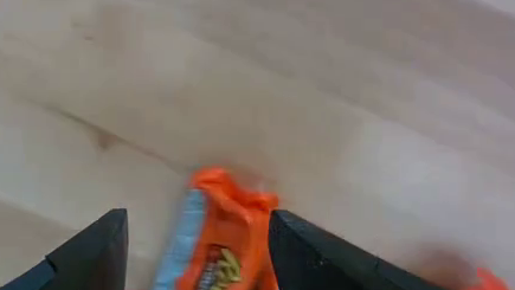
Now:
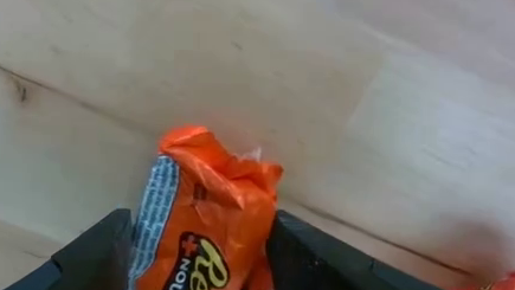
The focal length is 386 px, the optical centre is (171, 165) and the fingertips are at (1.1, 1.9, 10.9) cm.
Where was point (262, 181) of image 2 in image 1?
[265, 208]
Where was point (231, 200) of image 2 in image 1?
[243, 221]
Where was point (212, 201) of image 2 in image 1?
[230, 222]
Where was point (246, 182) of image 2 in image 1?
[254, 208]
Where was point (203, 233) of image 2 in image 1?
[223, 244]
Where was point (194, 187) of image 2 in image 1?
[217, 211]
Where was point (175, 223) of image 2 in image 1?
[203, 237]
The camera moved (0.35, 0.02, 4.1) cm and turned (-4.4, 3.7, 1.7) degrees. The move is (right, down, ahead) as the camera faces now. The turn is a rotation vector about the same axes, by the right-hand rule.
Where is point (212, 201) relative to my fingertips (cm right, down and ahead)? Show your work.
In image 1: (230, 222)
Lens distortion: small
Corrected for the turn = (230, 222) rotated by (4.4, -3.7, -1.7) degrees = (206, 190)
Parallax in y = 190 - 201 = -11 px
Pixels from centre = 190 - 165 = 25 px
Depth = (focal length × move down - pixels from centre × move ahead) / parallax = (386 × 0.02 - 25 × 4.1) / (-11) = (7.72 - 102.5) / (-11) = -94.78 / (-11) = 8.6 cm
Right of the camera = (x - centre x) × depth / focal length = (212 - 171) × 8.6 / 386 = 0.9 cm
Down from the camera = (y - centre y) × depth / focal length = (201 - 165) × 8.6 / 386 = 0.8 cm
Offset = (right, down, depth) - fingertips = (0.9, 0.8, 8.6) - (1.1, 1.9, 10.9) = (-0.2, -1.1, -2.3) cm
Between the fingers? no
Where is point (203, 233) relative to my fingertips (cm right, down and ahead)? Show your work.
In image 1: (223, 244)
Lens distortion: small
Corrected for the turn = (223, 244) rotated by (4.4, -3.7, -1.7) degrees = (199, 212)
Parallax in y = 212 - 233 = -21 px
Pixels from centre = 212 - 165 = 47 px
Depth = (focal length × move down - pixels from centre × move ahead) / parallax = (386 × 0.02 - 47 × 4.1) / (-21) = (7.72 - 192.7) / (-21) = -184.98 / (-21) = 8.8 cm
Right of the camera = (x - centre x) × depth / focal length = (203 - 171) × 8.8 / 386 = 0.7 cm
Down from the camera = (y - centre y) × depth / focal length = (233 - 165) × 8.8 / 386 = 1.6 cm
Offset = (right, down, depth) - fingertips = (0.7, 1.6, 8.8) - (1.1, 1.9, 10.9) = (-0.4, -0.3, -2.1) cm
Between the fingers? maybe
